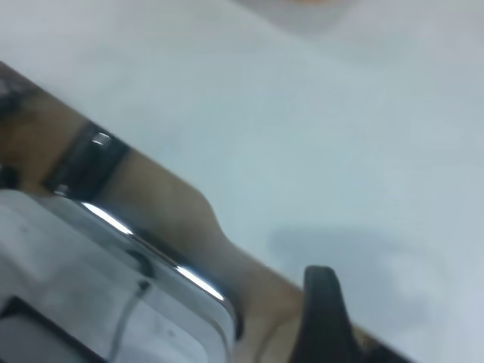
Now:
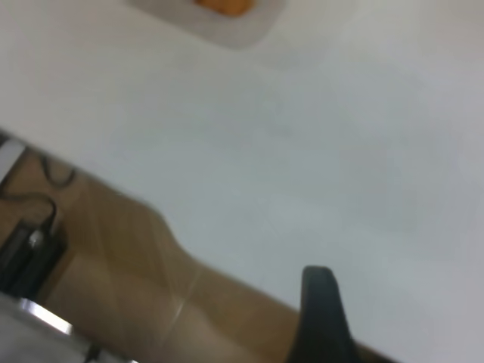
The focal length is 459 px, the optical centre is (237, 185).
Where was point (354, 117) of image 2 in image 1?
[428, 120]
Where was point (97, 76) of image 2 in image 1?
[160, 49]
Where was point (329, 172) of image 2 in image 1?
[389, 180]
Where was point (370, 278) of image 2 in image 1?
[411, 295]
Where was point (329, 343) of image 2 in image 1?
on the gripper
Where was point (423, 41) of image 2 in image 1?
out of view
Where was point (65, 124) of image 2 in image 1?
[126, 100]
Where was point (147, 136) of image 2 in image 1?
[205, 121]
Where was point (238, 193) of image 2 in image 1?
[290, 193]
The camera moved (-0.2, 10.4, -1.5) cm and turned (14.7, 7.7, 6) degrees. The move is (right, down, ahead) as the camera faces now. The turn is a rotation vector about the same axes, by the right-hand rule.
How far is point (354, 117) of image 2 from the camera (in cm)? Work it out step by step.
Match in image 1: (428, 120)
Lens distortion: small
With the camera's turn undone = (428, 120) rotated by (-14.7, -7.7, -6) degrees = (356, 223)
Disparity in y = 223 - 117 = 106 px
Pixels from centre = 223 - 185 = 38 px
Depth = (focal length × move down - pixels from centre × move ahead) / disparity = (459 × 10.4 - 38 × (-1.5)) / 106 = (4773.6 - (-57)) / 106 = 4830.6 / 106 = 45.6 cm
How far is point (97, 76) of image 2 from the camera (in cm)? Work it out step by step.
Match in image 1: (160, 49)
Lens distortion: small
With the camera's turn undone = (160, 49) rotated by (-14.7, -7.7, -6) degrees = (91, 180)
Disparity in y = 180 - 76 = 104 px
Pixels from centre = 180 - 185 = -5 px
Depth = (focal length × move down - pixels from centre × move ahead) / disparity = (459 × 10.4 - (-5) × (-1.5)) / 104 = (4773.6 - 7.5) / 104 = 4766.1 / 104 = 45.8 cm
